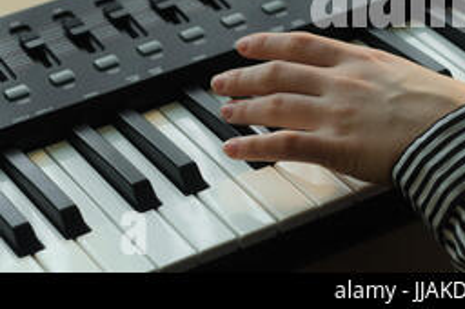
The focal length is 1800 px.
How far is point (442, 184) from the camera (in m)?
1.092
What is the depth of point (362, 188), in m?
1.123
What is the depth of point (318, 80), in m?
1.138
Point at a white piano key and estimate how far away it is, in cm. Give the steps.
Location: (331, 173)
Edge pixels: (207, 91), (366, 189)
Span in the image = sqrt((366 - 207)**2 + (189 - 91)**2) = 187 px
True span ~ 11.6 cm
Depth = focal length * true span / span in the image = 1800 * 11.6 / 187 = 111.7 cm
